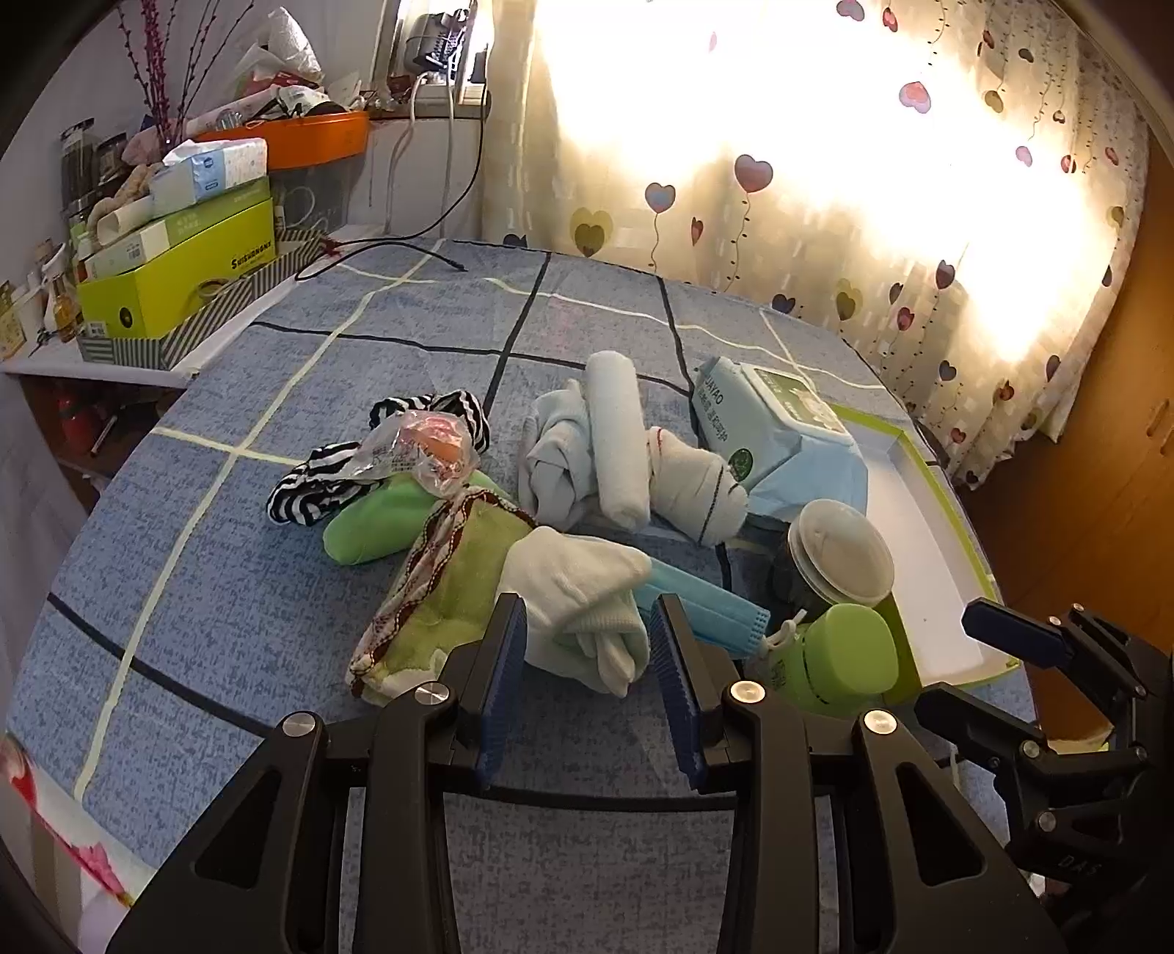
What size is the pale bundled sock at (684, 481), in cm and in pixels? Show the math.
Actual span ~ 6.8 cm
Edges: (648, 455), (742, 524)
Span in the image = sqrt((742 - 648)**2 + (524 - 455)**2) = 117 px
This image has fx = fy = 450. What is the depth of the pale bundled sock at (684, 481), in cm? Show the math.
Distance from the camera = focal length * actual span / span in the image = 450 * 6.8 / 117 = 26.2 cm
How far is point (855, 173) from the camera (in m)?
0.50
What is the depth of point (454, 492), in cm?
20.0
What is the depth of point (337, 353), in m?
0.33
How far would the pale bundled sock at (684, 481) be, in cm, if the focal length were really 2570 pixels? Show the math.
Distance from the camera = focal length * actual span / span in the image = 2570 * 6.8 / 117 = 149.4 cm
